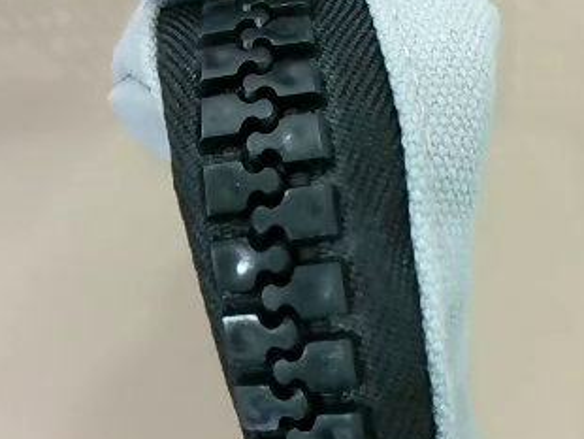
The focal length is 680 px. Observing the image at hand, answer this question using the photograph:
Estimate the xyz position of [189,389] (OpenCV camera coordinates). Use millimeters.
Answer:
(-57, 92, 365)

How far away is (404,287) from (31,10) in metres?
0.336

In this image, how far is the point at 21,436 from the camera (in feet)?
1.199

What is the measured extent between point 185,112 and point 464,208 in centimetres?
3.5

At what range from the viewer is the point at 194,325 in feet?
1.183

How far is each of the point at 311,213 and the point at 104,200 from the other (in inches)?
11.98

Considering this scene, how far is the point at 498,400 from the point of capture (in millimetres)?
369

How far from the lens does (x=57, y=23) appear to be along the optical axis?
34.3cm

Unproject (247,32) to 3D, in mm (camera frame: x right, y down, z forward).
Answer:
(-5, -20, 73)

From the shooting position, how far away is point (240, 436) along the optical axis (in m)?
0.368

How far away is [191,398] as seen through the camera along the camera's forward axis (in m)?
0.365

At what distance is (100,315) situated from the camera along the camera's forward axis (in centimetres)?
36.0

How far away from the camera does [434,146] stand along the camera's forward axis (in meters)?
0.077

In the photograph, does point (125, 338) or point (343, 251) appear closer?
point (343, 251)

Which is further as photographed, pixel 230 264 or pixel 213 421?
pixel 213 421

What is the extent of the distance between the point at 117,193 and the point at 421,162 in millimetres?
300

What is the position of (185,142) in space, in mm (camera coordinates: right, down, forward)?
(-11, -8, 72)

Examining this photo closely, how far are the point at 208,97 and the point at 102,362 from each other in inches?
12.59

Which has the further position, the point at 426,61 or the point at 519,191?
the point at 519,191

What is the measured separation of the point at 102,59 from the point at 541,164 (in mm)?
242

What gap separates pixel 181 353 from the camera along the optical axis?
362mm
